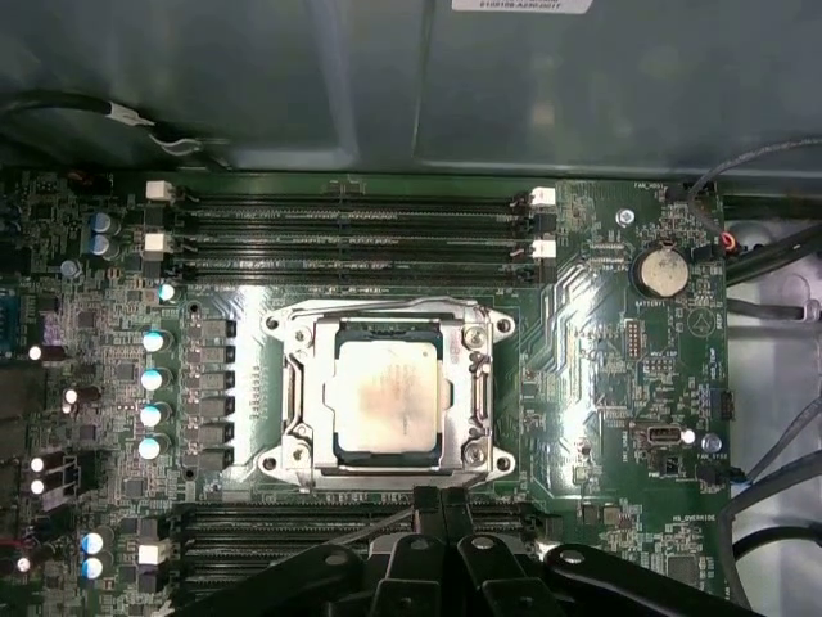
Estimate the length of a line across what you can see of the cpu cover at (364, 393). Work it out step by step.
Physical size ~ 8.1 cm
Opposite edges: (284, 393), (491, 393)
Size in pixels = 491 - 284 = 207 px
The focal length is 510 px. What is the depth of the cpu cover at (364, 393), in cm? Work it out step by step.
Distance = focal length * physical size / size in pixels = 510 * 8.1 / 207 = 20.0 cm
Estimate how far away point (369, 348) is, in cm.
20.0
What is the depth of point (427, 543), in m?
0.114
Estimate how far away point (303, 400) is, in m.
0.200
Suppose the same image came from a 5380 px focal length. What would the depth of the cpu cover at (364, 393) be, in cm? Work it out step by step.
Distance = focal length * physical size / size in pixels = 5380 * 8.1 / 207 = 210.5 cm
